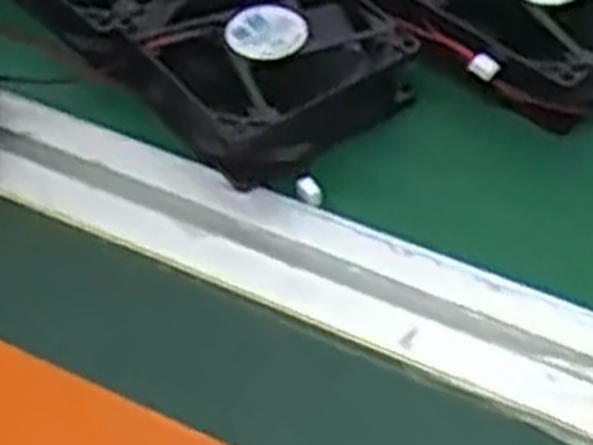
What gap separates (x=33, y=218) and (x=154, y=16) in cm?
8.7

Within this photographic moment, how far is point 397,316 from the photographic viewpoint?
36.8cm

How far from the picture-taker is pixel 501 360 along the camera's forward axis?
36.0cm

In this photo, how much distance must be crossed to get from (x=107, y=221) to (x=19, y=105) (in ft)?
0.223

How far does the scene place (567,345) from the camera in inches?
14.25

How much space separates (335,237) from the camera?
391 mm

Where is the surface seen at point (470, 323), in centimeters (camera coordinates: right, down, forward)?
(5.5, 3.2, 36.8)

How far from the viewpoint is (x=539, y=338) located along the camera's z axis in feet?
1.191

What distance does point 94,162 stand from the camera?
1.363ft

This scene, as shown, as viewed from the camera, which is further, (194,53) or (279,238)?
(194,53)

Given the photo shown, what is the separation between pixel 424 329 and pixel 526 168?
8.3 cm

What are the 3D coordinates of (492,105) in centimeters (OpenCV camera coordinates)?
(6.9, -4.1, 41.7)

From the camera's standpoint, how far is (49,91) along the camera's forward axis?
44.5 cm

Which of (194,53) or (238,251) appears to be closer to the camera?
(238,251)

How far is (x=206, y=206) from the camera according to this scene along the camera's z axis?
401 millimetres

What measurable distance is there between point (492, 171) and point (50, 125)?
16.3cm

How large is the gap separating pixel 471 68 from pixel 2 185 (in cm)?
17.1

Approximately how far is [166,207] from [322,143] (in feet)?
0.193

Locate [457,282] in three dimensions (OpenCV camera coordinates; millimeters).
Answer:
(52, 19, 377)

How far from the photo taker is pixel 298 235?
395 millimetres

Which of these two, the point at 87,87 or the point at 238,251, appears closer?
the point at 238,251
